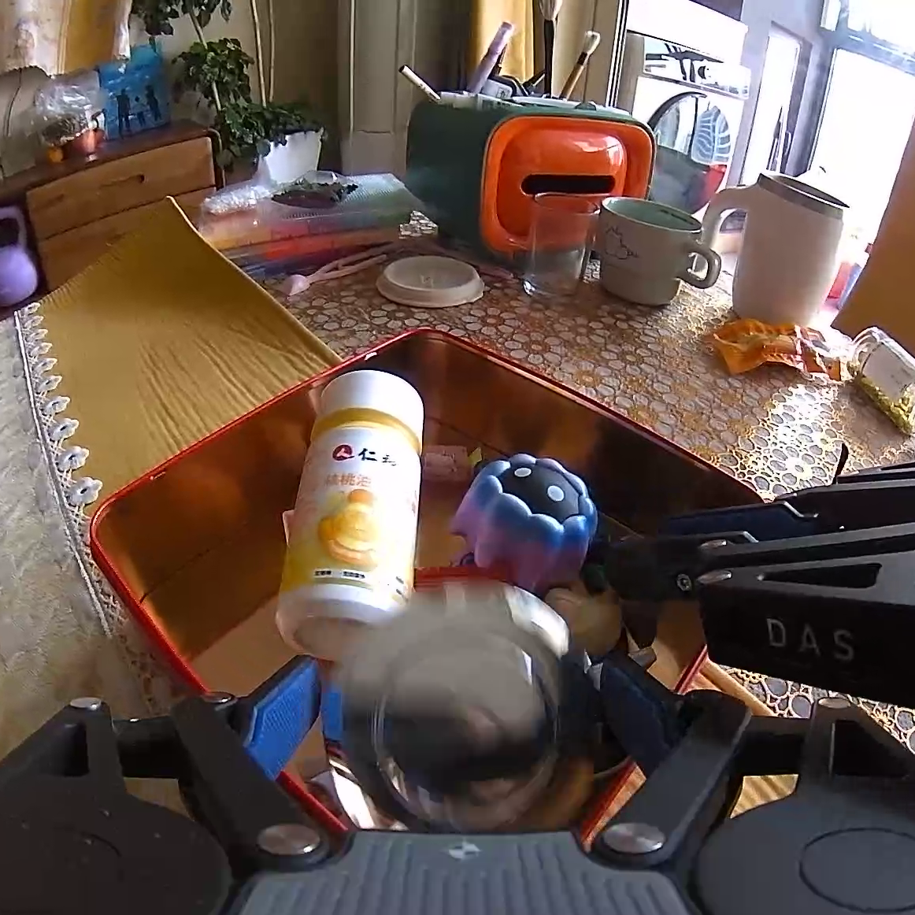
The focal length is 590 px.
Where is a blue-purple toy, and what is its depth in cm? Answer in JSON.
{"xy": [531, 513], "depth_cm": 20.2}
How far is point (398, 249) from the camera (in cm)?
48.2
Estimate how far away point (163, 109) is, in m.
1.241
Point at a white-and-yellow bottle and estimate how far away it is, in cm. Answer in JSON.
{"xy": [357, 513], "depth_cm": 19.3}
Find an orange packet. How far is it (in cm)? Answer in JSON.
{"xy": [768, 346], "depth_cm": 38.6}
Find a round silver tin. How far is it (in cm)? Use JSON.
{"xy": [468, 709], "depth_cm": 12.4}
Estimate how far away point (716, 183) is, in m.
1.793
